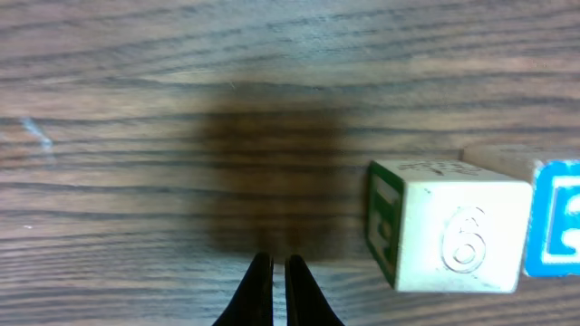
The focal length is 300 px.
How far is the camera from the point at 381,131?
97 mm

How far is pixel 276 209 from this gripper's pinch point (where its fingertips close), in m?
0.020

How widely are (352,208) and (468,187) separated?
0.129 ft

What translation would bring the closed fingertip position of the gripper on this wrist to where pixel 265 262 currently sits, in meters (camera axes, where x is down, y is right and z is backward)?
(-0.006, -0.006, 0.010)

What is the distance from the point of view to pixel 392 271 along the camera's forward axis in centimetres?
7.6

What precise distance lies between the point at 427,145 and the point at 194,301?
99 millimetres

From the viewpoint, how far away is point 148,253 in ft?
0.340

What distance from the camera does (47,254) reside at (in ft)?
0.339

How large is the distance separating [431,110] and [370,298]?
70mm

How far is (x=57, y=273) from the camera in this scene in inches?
4.12

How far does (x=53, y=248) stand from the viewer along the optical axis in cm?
10.3

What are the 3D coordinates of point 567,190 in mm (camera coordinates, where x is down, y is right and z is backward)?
(7, 67, -70)

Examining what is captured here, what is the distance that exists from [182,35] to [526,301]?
153 millimetres

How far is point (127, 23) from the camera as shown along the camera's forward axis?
9.0cm

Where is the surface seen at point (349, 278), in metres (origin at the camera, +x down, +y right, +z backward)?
(0.042, 0.022, -0.106)

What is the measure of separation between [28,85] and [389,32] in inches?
4.55

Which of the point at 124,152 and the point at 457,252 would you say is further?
the point at 124,152

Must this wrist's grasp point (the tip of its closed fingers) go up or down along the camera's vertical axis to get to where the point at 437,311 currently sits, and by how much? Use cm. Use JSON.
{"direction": "down", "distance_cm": 2.2}

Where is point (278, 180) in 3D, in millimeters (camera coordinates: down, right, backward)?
(6, -3, -100)

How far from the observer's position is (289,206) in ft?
0.332

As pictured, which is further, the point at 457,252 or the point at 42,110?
the point at 42,110

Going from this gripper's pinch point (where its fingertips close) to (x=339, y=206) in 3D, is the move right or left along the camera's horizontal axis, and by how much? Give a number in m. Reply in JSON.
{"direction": "right", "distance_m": 0.018}

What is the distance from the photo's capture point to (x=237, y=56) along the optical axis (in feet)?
0.302

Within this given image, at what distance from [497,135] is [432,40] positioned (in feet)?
0.128

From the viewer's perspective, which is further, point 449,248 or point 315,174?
point 315,174
